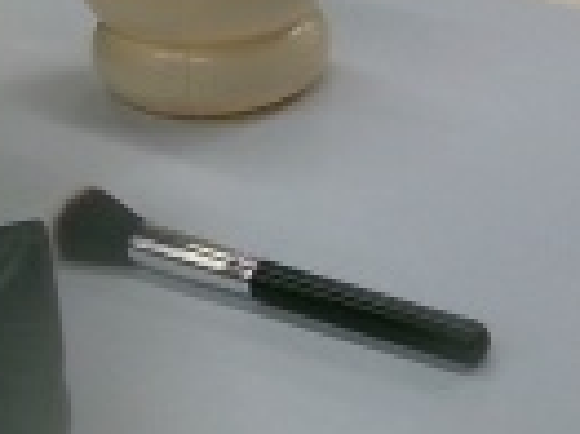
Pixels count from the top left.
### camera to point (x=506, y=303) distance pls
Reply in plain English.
It's 0.287 m away.

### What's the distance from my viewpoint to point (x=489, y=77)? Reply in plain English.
I'd say 0.430 m.

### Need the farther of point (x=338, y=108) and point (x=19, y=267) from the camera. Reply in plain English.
Probably point (x=338, y=108).

